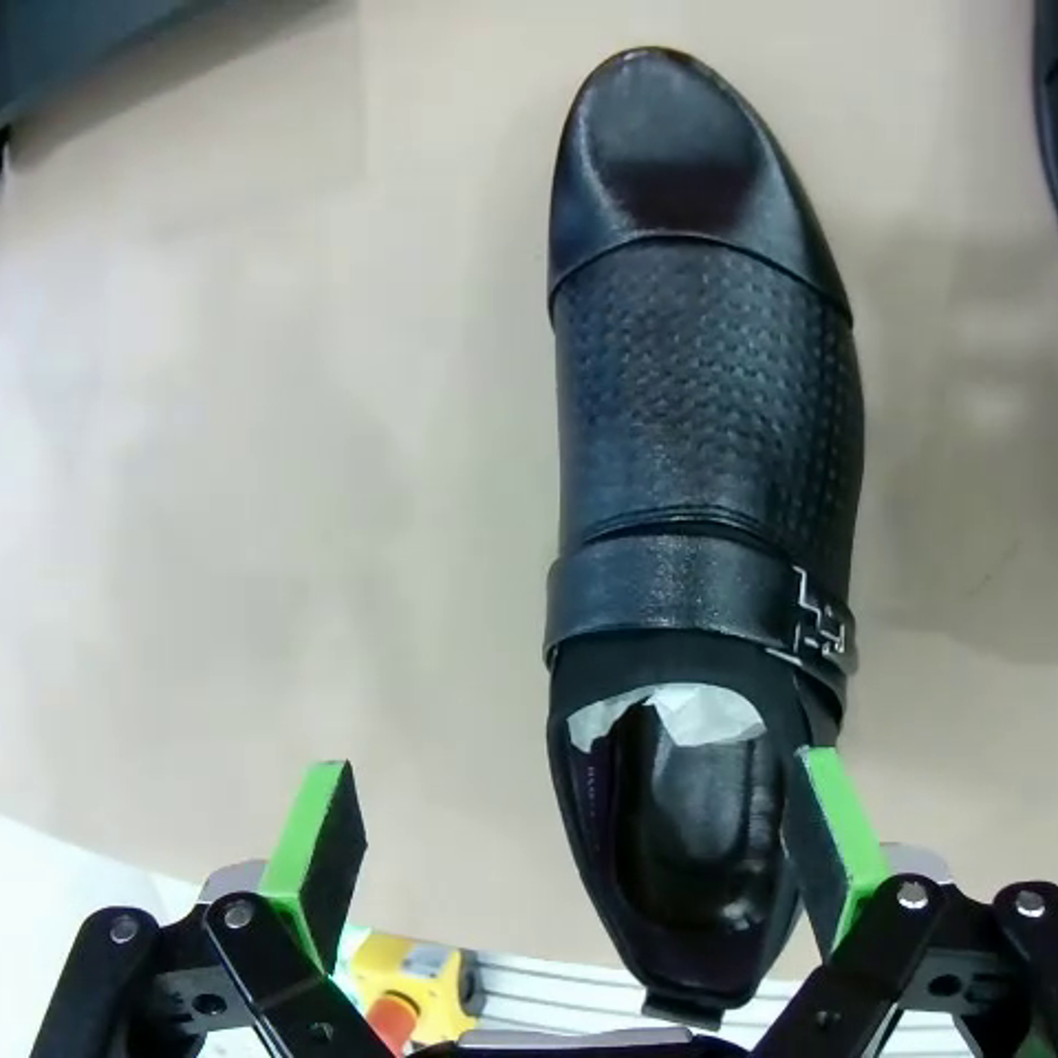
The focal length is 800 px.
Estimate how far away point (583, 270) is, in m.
0.21
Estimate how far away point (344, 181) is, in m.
0.27
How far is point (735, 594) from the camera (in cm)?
18.1
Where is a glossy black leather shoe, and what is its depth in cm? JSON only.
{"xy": [702, 629], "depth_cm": 18.0}
